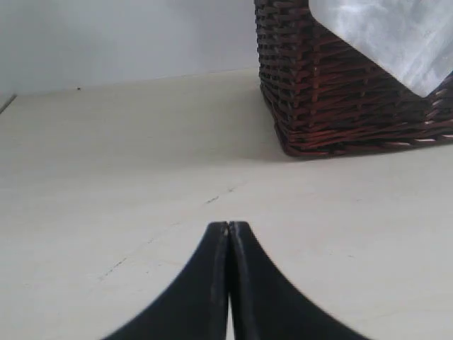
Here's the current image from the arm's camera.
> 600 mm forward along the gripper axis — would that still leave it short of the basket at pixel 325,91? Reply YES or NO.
NO
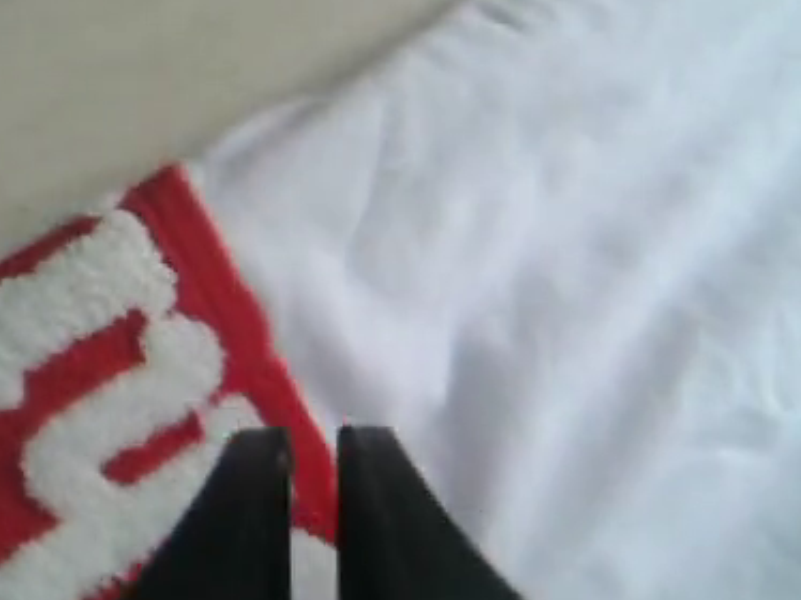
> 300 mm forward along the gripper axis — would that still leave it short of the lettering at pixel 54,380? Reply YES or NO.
NO
